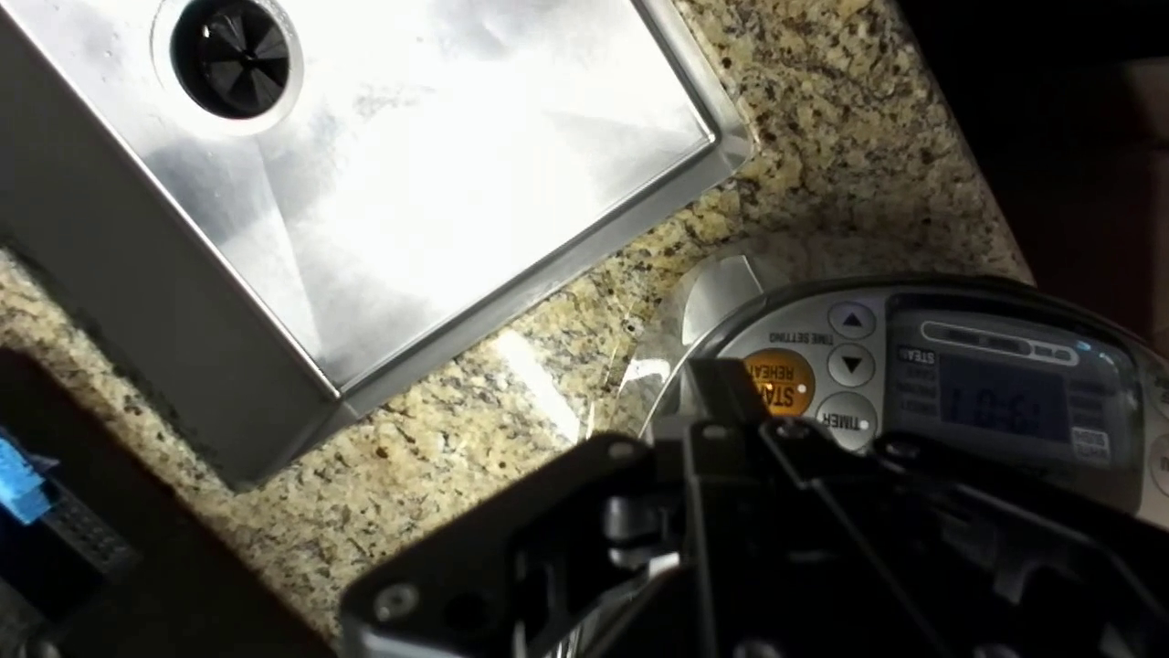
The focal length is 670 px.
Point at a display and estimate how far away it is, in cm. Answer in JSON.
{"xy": [1005, 398], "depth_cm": 22.2}
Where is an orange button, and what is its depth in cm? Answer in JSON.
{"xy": [777, 366], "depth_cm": 22.0}
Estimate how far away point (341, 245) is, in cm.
53.4
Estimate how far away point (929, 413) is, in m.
0.217
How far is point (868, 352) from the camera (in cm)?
21.8
